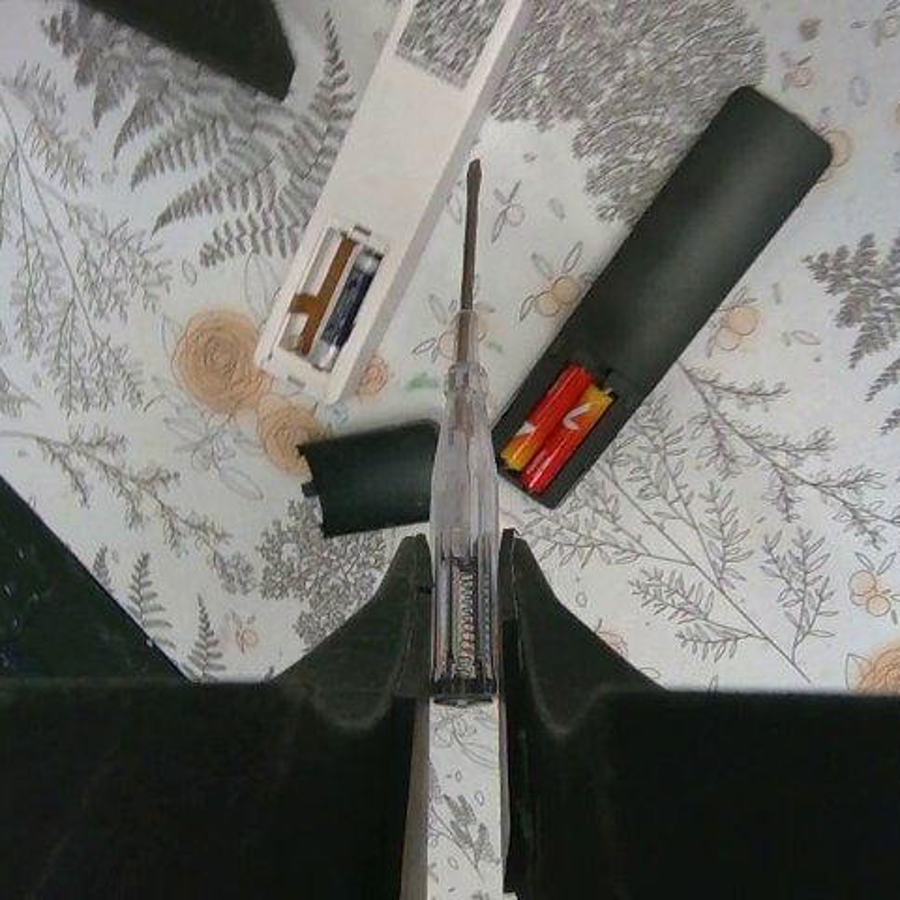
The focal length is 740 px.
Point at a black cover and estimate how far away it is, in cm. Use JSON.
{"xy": [372, 477], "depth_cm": 27.8}
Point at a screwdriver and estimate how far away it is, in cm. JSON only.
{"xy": [464, 516], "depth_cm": 14.4}
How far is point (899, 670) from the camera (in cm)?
26.9
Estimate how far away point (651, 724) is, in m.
0.033
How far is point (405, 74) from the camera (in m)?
0.231
